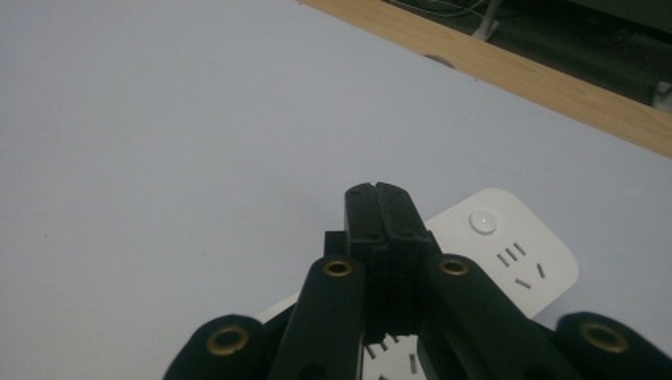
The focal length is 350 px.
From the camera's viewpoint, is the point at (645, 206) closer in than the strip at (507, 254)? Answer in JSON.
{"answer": false}
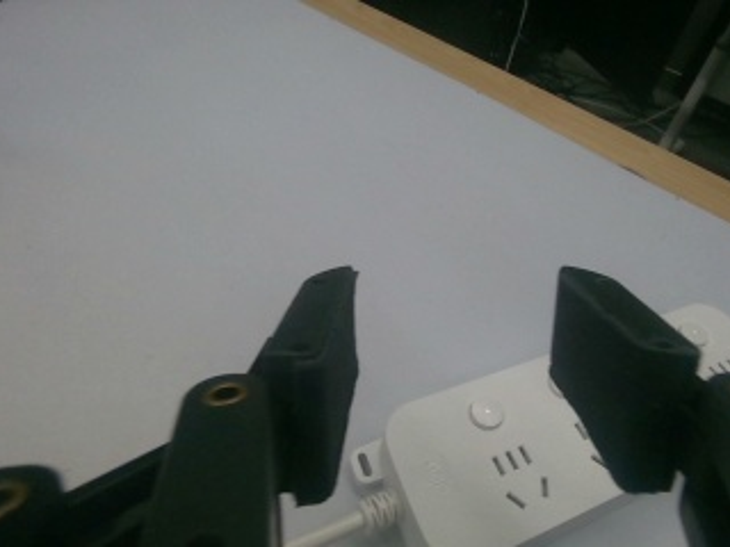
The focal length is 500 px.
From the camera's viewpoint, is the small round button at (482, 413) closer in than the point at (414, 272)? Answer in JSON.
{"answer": true}
